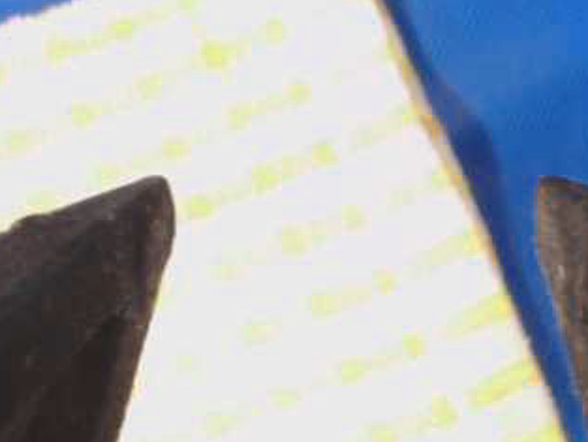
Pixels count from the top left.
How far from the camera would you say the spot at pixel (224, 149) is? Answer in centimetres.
roughly 24.9 centimeters
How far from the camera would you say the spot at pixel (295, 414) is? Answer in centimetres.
roughly 23.8 centimeters
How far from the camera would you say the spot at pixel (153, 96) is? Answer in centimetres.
roughly 25.1 centimeters
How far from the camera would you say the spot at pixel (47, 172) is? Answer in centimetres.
roughly 24.9 centimeters
